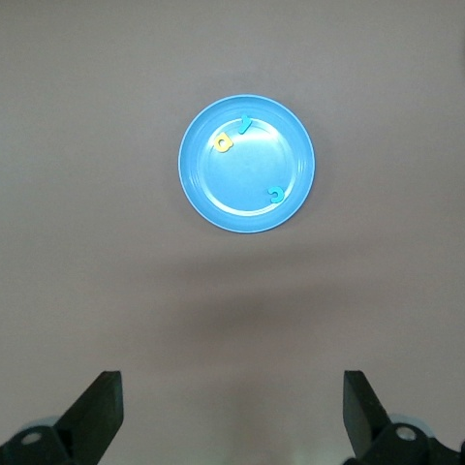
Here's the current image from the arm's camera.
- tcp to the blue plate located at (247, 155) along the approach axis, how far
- 0.409 metres
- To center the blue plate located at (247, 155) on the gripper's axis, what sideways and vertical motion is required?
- left: 0.006 metres, up: 0.148 metres
